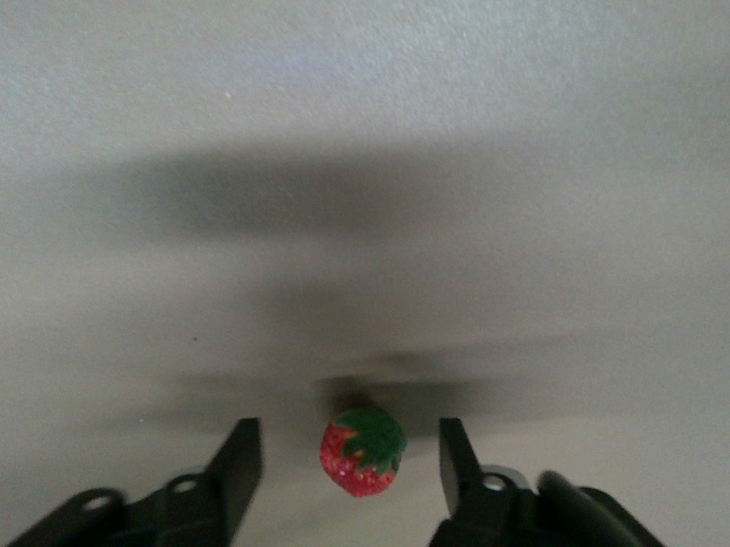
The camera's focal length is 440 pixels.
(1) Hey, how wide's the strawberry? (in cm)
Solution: 3.1
